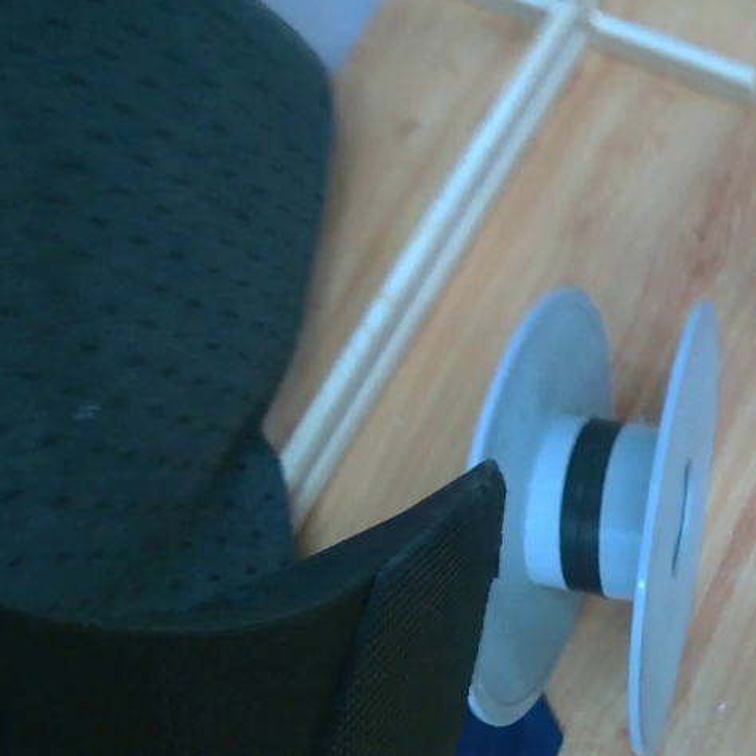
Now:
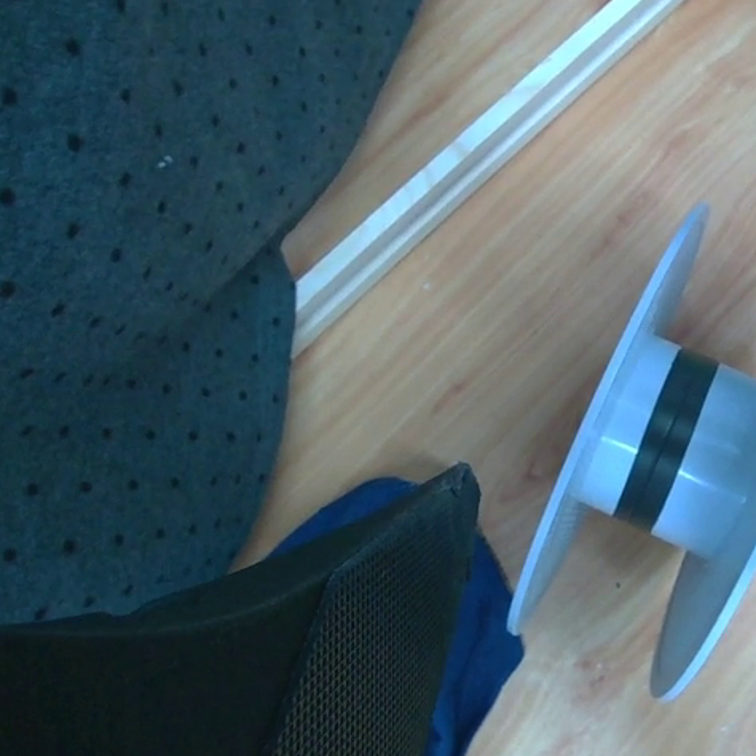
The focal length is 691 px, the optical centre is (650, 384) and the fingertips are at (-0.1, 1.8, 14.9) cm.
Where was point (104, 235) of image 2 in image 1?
[43, 489]
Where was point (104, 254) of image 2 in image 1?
[48, 504]
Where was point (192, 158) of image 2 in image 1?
[117, 399]
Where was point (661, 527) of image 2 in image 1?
[606, 586]
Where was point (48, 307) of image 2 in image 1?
[5, 562]
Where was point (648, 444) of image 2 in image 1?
[567, 515]
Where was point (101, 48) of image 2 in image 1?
out of view
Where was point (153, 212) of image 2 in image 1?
[89, 455]
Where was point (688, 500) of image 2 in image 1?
[617, 554]
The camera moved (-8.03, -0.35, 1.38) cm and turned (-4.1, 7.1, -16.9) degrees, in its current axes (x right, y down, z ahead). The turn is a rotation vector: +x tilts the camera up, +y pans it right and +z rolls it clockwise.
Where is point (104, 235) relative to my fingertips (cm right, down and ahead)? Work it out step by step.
In image 1: (43, 489)
Lens distortion: small
Without the rotation = (43, 489) rotated by (4.1, -7.1, 16.9) degrees = (-126, 232)
Parallax in x = -126 - 104 = -230 px
Pixels from centre = -126 - 650 = -776 px
Depth = (focal length · move right - pixels from centre · move ahead) / parallax = (691 · (-8.03) - (-776) · 1.38) / (-230) = (-5548.73 - (-1070.88)) / (-230) = -4477.85 / (-230) = 19.5 cm
Right of the camera ≈ -15.7 cm
Down from the camera ≈ -4.3 cm
Offset = (right, down, depth) - fingertips = (-15.7, -4.3, 19.5) - (-0.1, 1.8, 14.9) = (-15.6, -6.1, 4.6) cm
Between the fingers? no
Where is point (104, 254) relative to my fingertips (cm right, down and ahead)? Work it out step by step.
In image 1: (48, 504)
Lens distortion: small
Without the rotation = (48, 504) rotated by (4.1, -7.1, 16.9) degrees = (-124, 250)
Parallax in x = -124 - 104 = -228 px
Pixels from centre = -124 - 650 = -774 px
Depth = (focal length · move right - pixels from centre · move ahead) / parallax = (691 · (-8.03) - (-774) · 1.38) / (-228) = (-5548.73 - (-1068.12)) / (-228) = -4480.61 / (-228) = 19.7 cm
Right of the camera ≈ -15.8 cm
Down from the camera ≈ -3.8 cm
Offset = (right, down, depth) - fingertips = (-15.8, -3.8, 19.7) - (-0.1, 1.8, 14.9) = (-15.7, -5.6, 4.8) cm
Between the fingers? no
